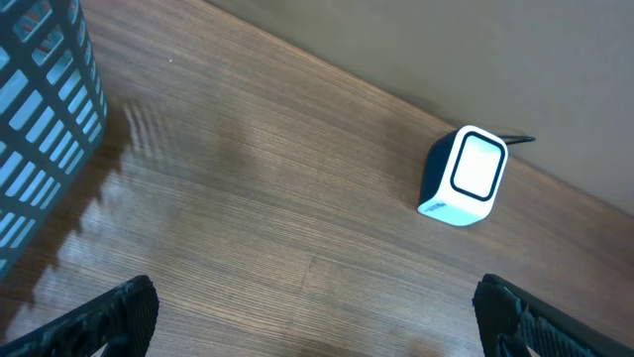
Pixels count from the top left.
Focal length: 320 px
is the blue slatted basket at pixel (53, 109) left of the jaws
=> Yes
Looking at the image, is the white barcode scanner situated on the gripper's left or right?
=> right
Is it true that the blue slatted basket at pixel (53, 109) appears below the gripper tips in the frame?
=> No
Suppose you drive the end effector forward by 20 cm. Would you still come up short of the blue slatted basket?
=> No
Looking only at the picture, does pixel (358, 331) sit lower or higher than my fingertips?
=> Lower
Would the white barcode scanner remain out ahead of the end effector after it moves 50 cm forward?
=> No
